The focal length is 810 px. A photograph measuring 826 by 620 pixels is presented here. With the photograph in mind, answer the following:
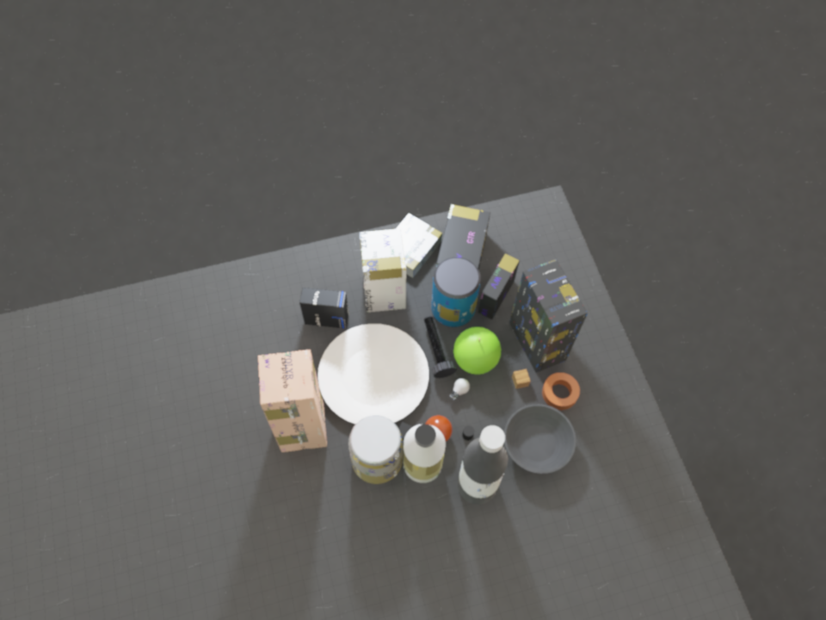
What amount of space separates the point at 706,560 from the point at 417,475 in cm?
43.8

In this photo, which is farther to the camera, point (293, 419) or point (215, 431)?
point (215, 431)

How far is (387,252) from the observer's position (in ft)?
4.094

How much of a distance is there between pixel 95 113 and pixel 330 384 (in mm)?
1741

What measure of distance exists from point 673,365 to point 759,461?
32.6 cm

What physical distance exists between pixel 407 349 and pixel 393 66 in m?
1.630

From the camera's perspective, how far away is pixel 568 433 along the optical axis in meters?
1.241

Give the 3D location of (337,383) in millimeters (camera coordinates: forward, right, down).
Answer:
(1288, -120, 117)

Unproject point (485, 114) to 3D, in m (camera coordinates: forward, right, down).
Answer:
(2.601, 0.234, -0.627)

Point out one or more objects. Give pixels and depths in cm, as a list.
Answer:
- can (455, 291): 125.0 cm
- box (292, 399): 105.9 cm

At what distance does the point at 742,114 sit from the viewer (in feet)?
8.586

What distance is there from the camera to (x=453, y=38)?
275.0 cm

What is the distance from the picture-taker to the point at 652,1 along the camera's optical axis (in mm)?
2842

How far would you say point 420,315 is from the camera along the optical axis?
1353 millimetres

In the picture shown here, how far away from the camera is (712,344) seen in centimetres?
224.5

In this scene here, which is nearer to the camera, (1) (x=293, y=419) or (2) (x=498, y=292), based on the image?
(1) (x=293, y=419)

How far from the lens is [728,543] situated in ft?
6.561
